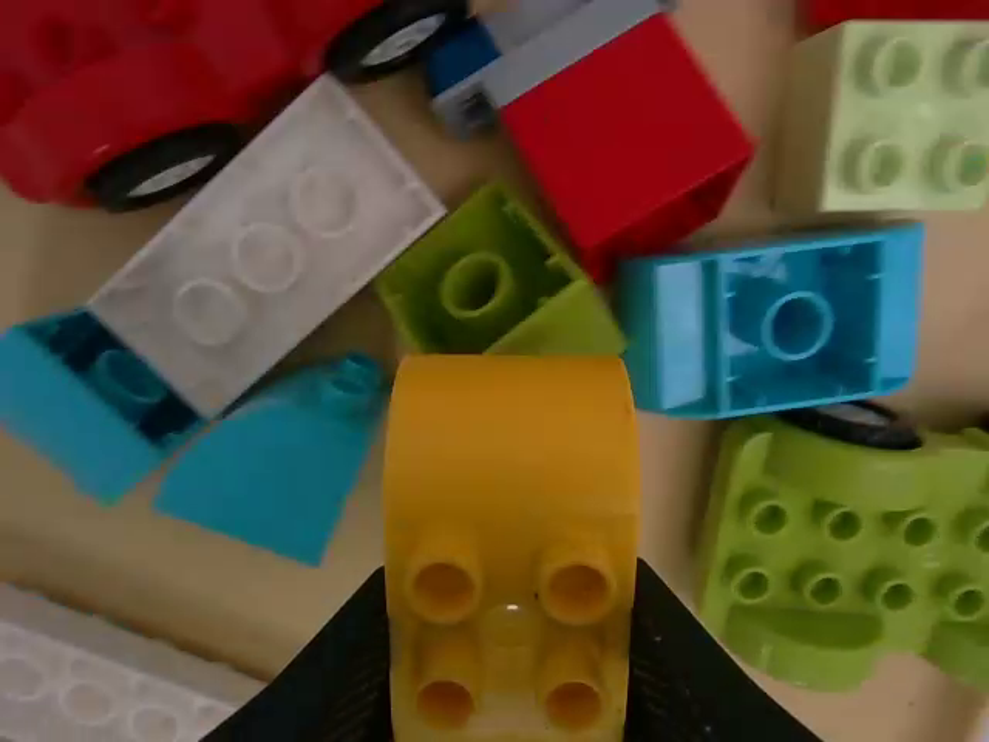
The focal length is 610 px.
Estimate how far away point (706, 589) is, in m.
0.132
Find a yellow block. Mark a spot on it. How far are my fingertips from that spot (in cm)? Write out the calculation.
Where the fingertips would meet: pixel (510, 595), depth ≈ 9.5 cm
Yellow block: pixel (513, 452), depth ≈ 7.4 cm
Ahead = object depth − fingertip depth = 7.4 − 9.5 = -2.1 cm
Right of the fingertips ≈ 0.0 cm
Down from the fingertips ≈ -2.5 cm
Total distance = √(ahead² + right² + down²) = √((-2.1)² + 0.0² + (-2.5)²) = 3.3 cm
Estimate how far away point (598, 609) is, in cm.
7.3
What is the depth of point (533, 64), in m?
0.101
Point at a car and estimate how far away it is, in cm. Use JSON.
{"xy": [132, 99], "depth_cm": 9.2}
